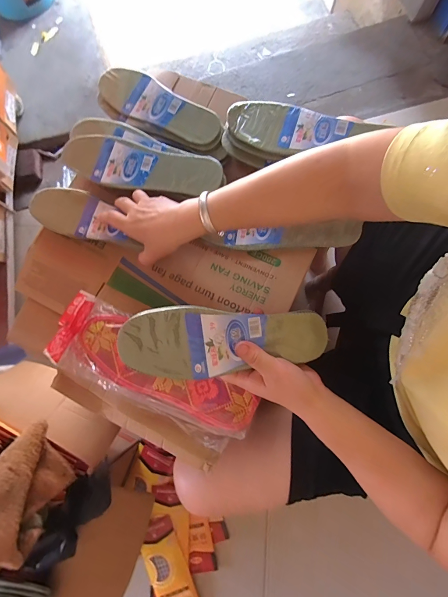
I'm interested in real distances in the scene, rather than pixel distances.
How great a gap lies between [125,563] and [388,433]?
0.634 metres

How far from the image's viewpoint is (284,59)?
112.1 centimetres

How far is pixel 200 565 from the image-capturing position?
2.603 feet

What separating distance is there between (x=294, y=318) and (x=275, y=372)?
71 mm

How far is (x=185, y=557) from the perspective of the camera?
797 millimetres

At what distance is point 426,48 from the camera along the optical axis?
1091 millimetres

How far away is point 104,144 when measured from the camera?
465mm

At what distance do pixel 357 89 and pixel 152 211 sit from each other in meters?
1.116

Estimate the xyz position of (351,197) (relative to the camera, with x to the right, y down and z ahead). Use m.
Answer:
(0.127, -0.100, 0.299)

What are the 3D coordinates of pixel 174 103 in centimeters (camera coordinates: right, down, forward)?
(-7.8, -30.7, 47.2)

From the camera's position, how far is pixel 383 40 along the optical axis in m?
1.123

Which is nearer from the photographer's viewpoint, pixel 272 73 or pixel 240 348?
pixel 240 348

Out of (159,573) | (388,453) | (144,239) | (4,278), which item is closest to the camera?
(388,453)

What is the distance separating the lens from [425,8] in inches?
40.97

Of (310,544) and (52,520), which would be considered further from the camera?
(310,544)

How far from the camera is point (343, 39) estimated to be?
114.5 cm

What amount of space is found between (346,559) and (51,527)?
0.890 meters

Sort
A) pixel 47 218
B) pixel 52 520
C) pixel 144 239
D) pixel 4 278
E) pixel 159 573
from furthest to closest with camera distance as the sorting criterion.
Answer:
pixel 4 278, pixel 159 573, pixel 52 520, pixel 47 218, pixel 144 239

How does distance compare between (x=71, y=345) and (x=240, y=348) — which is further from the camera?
(x=71, y=345)

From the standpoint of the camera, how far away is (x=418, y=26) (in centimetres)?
110.3

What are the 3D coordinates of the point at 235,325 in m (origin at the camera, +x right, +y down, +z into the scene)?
(0.013, 0.031, 0.339)

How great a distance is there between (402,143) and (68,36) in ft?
4.864

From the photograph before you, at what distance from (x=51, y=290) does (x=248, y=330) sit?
327mm
